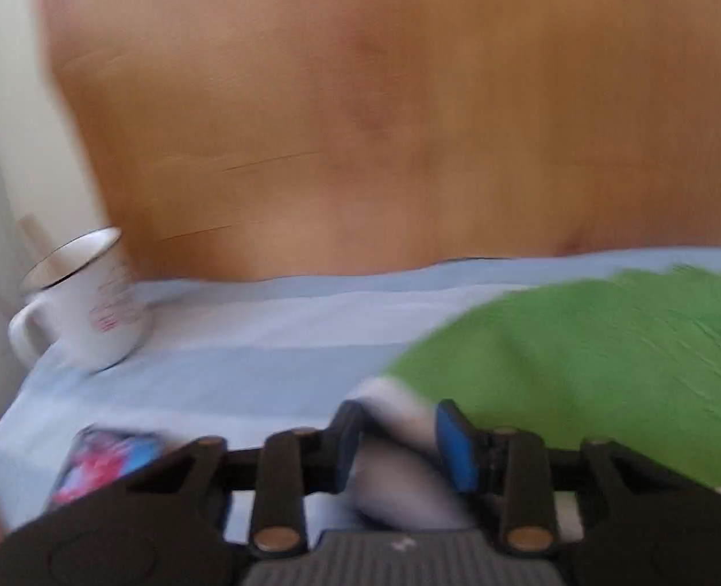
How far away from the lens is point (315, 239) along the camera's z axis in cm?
32.6

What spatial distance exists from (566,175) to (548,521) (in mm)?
267

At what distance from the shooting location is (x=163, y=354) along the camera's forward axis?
246mm

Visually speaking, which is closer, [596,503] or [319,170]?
[596,503]

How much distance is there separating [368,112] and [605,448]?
0.833ft

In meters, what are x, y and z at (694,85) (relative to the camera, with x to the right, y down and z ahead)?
(0.230, -0.153, 0.207)

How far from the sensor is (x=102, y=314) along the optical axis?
9.96 inches

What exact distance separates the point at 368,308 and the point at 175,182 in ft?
0.662

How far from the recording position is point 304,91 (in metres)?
0.269

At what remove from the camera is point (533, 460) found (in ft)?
0.258

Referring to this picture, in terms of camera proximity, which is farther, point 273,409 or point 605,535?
point 273,409

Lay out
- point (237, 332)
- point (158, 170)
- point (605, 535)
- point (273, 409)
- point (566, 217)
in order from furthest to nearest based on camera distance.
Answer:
point (158, 170) > point (566, 217) > point (237, 332) > point (273, 409) > point (605, 535)

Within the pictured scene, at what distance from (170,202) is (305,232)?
0.406ft

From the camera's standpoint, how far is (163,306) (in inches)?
11.72

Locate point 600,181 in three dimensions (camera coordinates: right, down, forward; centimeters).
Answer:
(16.9, -8.2, 26.4)

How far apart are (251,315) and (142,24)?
0.773 ft

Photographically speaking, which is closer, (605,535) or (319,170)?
(605,535)

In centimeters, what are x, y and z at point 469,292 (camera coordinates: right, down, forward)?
(6.4, -0.1, 24.6)

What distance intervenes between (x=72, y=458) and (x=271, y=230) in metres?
0.221

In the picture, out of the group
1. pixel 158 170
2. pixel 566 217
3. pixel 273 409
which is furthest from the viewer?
pixel 158 170

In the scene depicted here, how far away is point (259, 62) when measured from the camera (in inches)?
10.22

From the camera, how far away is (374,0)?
0.740ft

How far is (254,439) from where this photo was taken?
180mm
